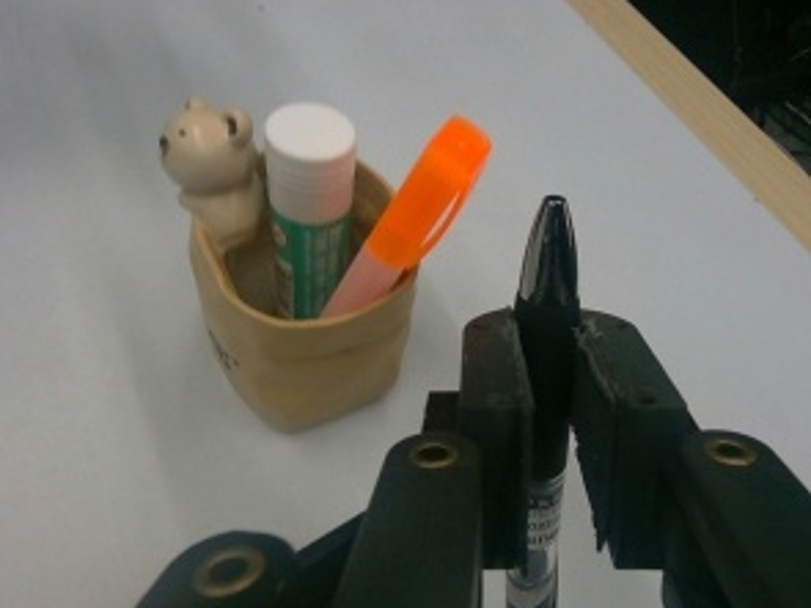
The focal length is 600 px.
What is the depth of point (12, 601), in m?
0.18
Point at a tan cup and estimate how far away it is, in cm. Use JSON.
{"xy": [309, 367], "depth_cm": 18.6}
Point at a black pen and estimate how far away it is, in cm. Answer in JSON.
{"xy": [545, 309], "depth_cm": 9.7}
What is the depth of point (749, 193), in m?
0.38
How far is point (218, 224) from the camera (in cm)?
17.9
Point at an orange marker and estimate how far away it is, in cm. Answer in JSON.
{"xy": [424, 204], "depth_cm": 15.5}
